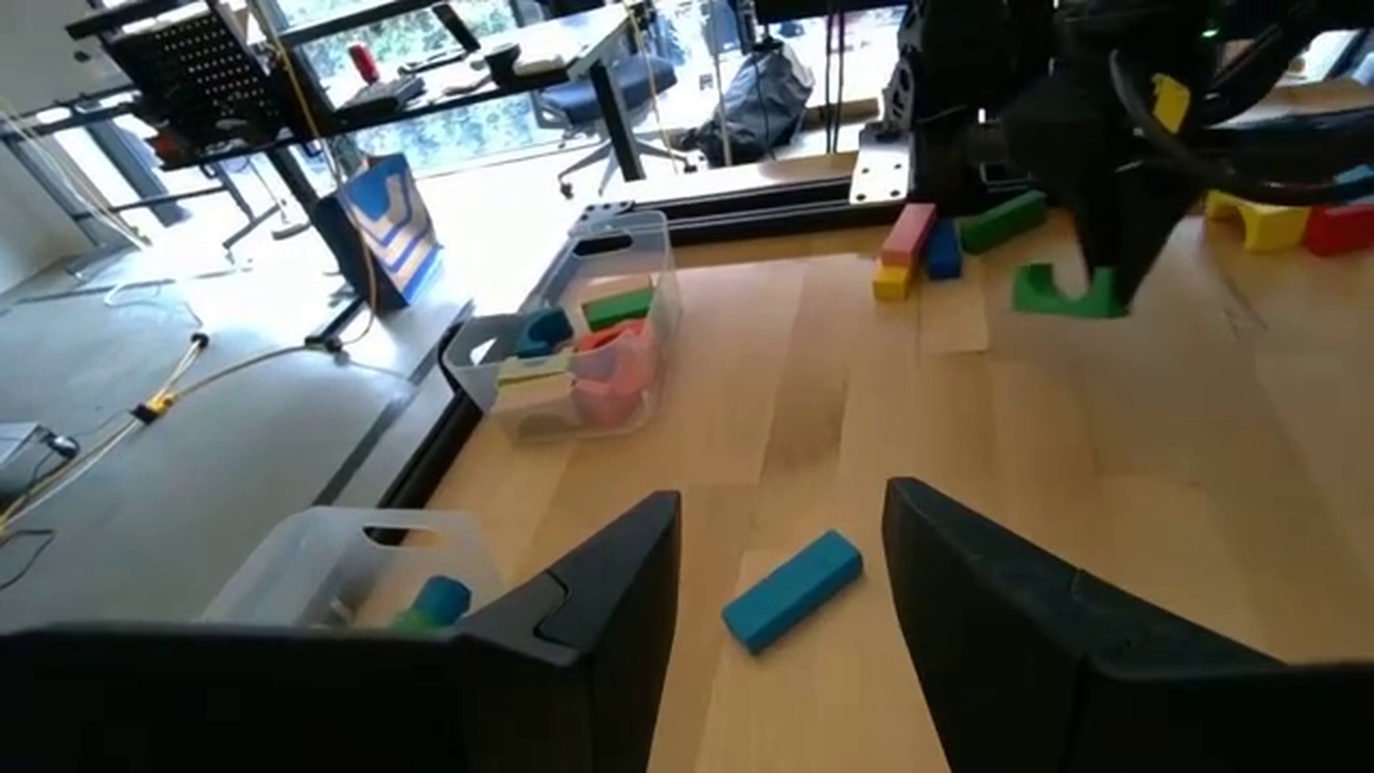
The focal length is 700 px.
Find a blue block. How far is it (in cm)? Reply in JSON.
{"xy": [761, 615], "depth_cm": 34.7}
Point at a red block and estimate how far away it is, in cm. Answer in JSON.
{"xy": [913, 226], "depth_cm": 56.2}
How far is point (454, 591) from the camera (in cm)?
37.9
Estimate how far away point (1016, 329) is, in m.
0.478
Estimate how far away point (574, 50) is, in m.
1.924
